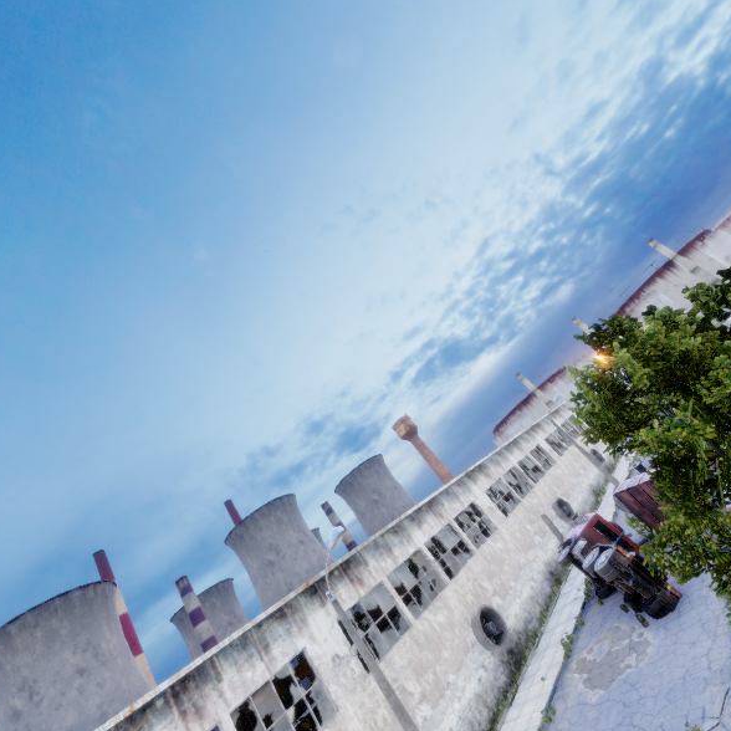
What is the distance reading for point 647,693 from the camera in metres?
13.9

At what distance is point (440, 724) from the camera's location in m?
18.3

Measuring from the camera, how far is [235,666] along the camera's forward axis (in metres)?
15.8

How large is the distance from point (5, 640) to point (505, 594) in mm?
97083

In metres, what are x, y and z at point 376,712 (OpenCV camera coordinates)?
(0.44, 14.75, 17.24)

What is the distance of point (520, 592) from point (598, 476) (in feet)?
89.1

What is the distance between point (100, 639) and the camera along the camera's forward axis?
80.6 metres

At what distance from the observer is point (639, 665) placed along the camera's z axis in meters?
15.4

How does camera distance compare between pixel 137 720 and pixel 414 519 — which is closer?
pixel 137 720

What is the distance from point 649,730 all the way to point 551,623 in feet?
44.0

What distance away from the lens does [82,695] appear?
239ft

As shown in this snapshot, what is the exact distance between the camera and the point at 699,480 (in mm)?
7818

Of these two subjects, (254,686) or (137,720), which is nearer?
(137,720)

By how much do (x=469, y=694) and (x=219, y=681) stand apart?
1240cm

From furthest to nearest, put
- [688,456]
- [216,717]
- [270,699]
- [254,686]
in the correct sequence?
1. [270,699]
2. [254,686]
3. [216,717]
4. [688,456]

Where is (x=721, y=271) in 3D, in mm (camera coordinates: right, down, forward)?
(60351, -15846, 67478)

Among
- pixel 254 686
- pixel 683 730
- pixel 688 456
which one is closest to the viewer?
pixel 688 456

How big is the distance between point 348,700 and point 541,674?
10151mm

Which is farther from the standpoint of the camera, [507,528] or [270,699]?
[507,528]

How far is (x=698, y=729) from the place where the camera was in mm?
11009

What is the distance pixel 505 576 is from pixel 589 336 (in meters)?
23.5

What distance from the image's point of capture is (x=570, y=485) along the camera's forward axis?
4218 cm

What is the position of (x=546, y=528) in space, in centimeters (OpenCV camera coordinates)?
(1525, 1382, 3401)
